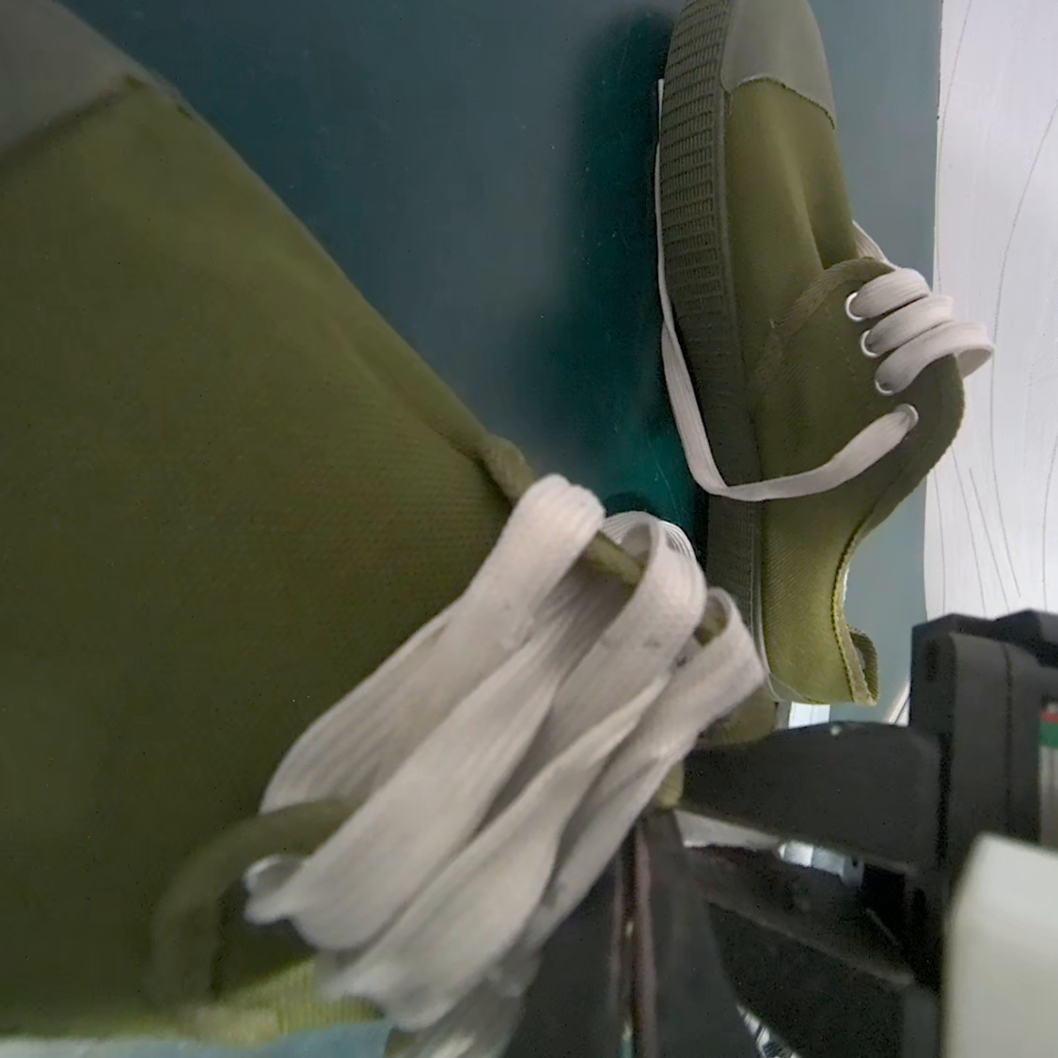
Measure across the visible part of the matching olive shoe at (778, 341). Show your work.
Physical size: about 9.2 cm
Opposite edges: (663, 366), (949, 305)
Size in pixels = sqrt((949 - 663)^2 + (366 - 305)^2) = 292 px
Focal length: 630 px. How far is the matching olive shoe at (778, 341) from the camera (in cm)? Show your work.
Depth = focal length * physical size / size in pixels = 630 * 9.2 / 292 = 19.8 cm
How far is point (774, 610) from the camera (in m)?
0.23
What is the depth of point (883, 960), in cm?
10.8
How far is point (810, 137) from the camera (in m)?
0.23
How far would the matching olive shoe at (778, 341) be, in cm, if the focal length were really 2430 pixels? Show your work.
Depth = focal length * physical size / size in pixels = 2430 * 9.2 / 292 = 76.6 cm
